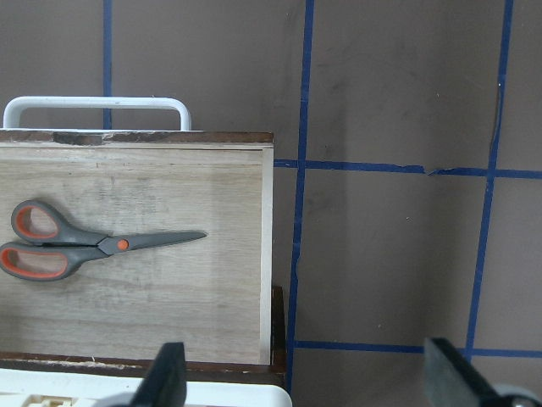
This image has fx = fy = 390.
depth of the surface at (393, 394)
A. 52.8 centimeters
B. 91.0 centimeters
A

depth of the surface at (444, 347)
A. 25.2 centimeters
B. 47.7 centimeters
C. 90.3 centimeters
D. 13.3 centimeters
D

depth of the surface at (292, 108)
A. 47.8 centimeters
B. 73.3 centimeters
A

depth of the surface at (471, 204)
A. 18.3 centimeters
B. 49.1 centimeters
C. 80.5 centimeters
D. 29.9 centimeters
B

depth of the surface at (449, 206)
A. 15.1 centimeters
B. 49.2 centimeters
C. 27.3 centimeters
B

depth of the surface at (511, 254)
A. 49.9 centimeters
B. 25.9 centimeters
A

